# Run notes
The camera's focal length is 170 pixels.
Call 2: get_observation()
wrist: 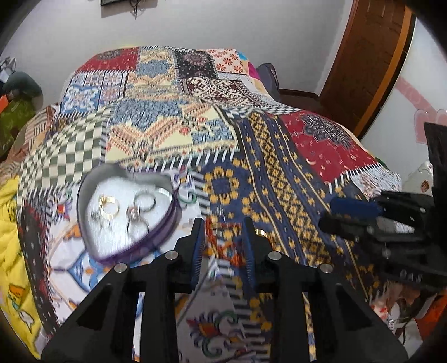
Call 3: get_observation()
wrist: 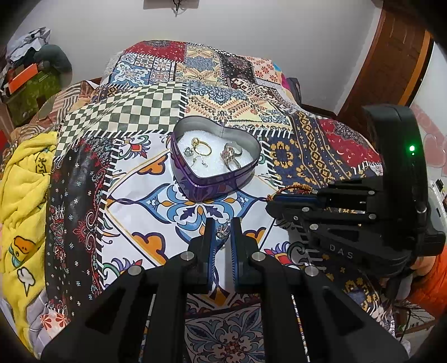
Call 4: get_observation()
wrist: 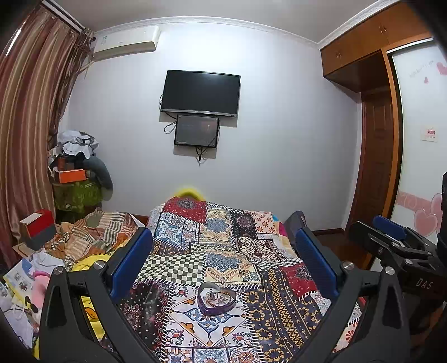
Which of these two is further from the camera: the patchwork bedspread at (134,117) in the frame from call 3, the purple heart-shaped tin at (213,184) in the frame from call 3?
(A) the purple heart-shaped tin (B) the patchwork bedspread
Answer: (B) the patchwork bedspread
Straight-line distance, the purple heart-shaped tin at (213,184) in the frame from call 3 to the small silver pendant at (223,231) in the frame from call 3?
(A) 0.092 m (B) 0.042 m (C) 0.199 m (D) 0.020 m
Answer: (B) 0.042 m
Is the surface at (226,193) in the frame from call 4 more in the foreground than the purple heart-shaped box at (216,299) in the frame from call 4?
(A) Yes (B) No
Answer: (B) No
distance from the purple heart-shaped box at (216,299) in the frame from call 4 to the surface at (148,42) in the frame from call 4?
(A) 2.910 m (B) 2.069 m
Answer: (B) 2.069 m
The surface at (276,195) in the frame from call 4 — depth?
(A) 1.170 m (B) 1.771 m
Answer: (B) 1.771 m
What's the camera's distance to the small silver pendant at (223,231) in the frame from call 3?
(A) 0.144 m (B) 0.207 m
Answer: (A) 0.144 m
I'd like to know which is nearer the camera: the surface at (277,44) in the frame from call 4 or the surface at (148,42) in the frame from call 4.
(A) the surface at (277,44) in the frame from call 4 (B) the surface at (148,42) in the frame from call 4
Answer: (B) the surface at (148,42) in the frame from call 4
